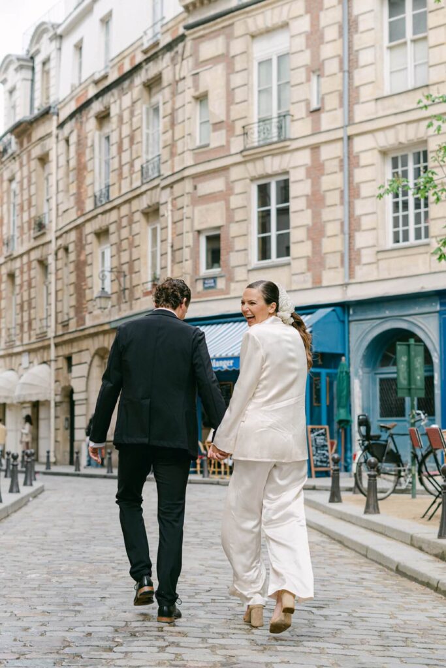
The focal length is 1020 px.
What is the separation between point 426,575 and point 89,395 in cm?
2459

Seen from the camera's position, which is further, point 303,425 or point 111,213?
point 111,213

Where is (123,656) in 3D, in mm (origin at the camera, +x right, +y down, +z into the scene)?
(-477, 1543, 4887)

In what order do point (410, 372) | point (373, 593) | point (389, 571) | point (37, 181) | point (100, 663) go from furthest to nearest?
point (37, 181), point (410, 372), point (389, 571), point (373, 593), point (100, 663)

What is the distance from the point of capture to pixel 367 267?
2116cm

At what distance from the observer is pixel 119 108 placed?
100ft

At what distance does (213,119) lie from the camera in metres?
25.2

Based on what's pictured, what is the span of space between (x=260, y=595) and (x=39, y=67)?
115 feet

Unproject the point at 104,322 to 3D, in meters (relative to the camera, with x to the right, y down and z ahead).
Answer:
(-3.52, -0.34, 30.48)

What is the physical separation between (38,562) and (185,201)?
58.9ft

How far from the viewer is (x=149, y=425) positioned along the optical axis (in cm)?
586

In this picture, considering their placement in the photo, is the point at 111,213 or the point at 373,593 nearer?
the point at 373,593

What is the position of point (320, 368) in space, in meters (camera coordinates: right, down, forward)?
(2.10, 0.75, 21.91)

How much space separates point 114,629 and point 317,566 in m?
3.34

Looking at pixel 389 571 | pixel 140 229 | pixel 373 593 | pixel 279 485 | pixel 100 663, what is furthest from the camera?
pixel 140 229

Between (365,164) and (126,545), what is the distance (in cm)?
1652

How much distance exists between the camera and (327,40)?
22516 millimetres

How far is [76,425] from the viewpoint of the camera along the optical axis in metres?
32.6

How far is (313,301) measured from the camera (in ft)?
72.7

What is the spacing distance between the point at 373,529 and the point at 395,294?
394 inches

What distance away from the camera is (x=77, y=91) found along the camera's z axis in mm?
34188

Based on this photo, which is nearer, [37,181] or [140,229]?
[140,229]

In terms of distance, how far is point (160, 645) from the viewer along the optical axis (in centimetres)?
513
